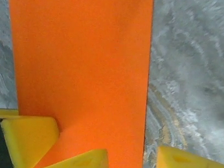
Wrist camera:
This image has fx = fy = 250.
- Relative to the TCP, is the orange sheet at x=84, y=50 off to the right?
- nope
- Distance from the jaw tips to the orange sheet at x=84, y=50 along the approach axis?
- 0.064m more.
